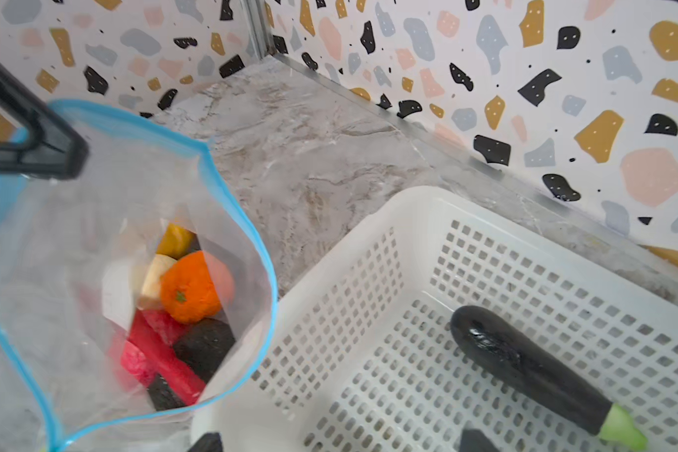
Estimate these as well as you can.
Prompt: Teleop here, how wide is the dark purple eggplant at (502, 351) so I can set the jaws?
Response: around 3.6 centimeters

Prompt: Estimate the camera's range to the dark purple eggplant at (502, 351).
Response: around 27.4 centimeters

